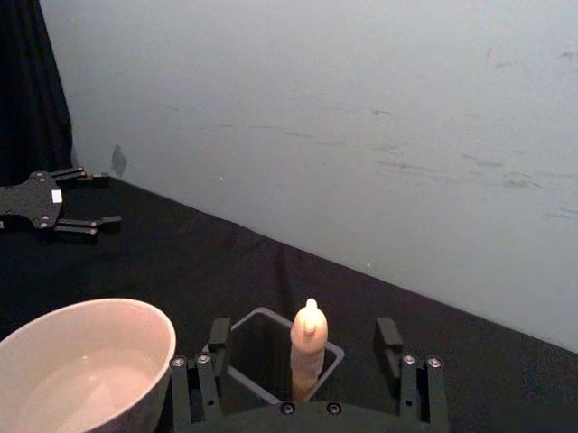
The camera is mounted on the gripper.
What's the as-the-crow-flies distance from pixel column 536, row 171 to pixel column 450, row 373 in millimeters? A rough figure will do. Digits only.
216
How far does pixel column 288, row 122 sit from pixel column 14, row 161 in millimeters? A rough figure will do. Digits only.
775
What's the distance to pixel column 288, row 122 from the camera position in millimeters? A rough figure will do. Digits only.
504
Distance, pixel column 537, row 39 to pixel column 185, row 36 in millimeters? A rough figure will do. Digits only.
481
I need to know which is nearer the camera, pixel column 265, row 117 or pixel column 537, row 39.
pixel column 537, row 39
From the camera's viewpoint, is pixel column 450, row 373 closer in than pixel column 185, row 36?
yes
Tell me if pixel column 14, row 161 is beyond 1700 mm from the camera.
no
